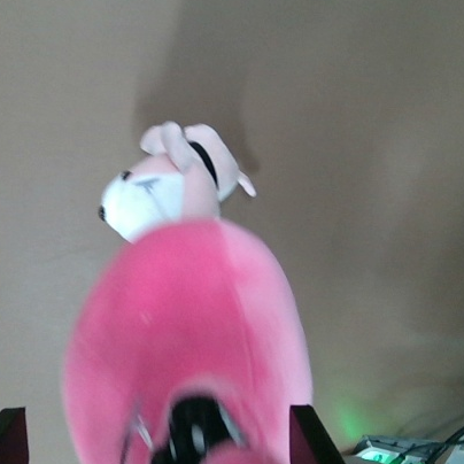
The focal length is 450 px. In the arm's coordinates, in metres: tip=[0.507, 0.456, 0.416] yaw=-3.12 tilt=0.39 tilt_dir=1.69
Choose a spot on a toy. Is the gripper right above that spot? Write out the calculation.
Toy: pixel (188, 174)
Going straight down, the gripper lands at: (158, 334)
Offset right in the picture ≈ 0.026 m
Offset up in the picture ≈ -0.003 m
Picture right, in the arm's axes = (cos(yaw), sin(yaw)) = (cos(-3.12), sin(-3.12)) = (-1.000, -0.022)
Picture up, in the arm's axes = (-sin(yaw), cos(yaw)) = (0.022, -1.000)
Move = offset right × picture right + offset up × picture up = 0.026 × (-1.000, -0.022) + (-0.003) × (0.022, -1.000) = (-0.026, 0.002) m
New position = tip + move = (0.507, 0.456) + (-0.026, 0.002) = (0.481, 0.458) m
Length of the move = √((-0.026)² + 0.002²) = 0.026 m
Lined up (within 0.02 m)? 0.026 ≥ 0.02, so no
